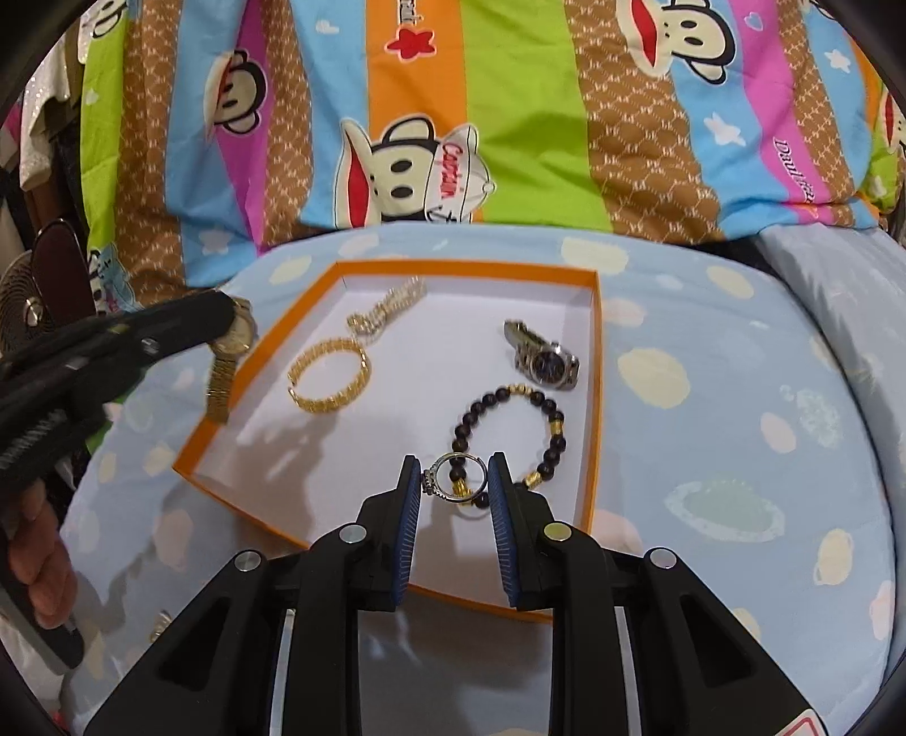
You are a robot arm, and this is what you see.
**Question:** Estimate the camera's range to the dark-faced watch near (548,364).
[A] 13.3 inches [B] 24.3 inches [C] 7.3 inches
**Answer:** [C]

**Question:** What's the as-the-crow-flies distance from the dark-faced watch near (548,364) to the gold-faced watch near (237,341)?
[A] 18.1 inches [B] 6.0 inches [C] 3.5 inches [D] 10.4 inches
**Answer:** [B]

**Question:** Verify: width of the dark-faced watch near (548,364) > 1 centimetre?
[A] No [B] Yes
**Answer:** [B]

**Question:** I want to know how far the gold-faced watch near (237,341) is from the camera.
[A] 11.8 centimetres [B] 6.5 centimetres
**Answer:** [A]

